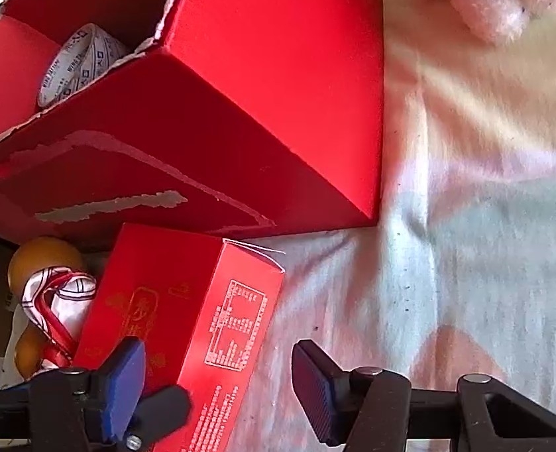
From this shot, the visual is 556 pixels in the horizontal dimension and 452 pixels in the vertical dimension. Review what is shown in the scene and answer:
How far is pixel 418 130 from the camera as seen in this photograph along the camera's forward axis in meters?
0.221

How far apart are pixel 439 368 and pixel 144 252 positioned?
14.7 cm

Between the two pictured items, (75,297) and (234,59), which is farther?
(75,297)

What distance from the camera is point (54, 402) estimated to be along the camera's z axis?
0.249 feet

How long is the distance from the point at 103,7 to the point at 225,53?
0.277 m

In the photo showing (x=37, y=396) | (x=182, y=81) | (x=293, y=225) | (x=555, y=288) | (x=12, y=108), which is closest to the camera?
(x=37, y=396)

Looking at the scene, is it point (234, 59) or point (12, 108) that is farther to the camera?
point (12, 108)

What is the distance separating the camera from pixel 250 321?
22.3cm

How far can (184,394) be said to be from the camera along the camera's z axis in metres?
0.187

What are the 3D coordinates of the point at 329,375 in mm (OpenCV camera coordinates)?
(11, 32, 104)

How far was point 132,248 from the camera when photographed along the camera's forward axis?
0.805 ft

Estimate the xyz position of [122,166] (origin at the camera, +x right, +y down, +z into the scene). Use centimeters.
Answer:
(-6.3, -2.5, 19.4)

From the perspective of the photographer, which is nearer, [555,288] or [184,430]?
[555,288]

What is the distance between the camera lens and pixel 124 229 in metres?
0.255

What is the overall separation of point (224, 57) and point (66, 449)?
119 mm

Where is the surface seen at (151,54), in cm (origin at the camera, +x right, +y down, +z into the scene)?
(-3.4, -4.8, 12.8)

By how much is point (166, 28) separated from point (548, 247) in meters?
0.154

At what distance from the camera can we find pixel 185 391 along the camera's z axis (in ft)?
0.627

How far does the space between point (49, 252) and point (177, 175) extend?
0.512ft

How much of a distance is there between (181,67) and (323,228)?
11.8 centimetres

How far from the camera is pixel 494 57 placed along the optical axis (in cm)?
21.1

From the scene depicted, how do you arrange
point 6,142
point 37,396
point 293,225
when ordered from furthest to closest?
1. point 293,225
2. point 6,142
3. point 37,396

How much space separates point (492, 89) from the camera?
0.207 m
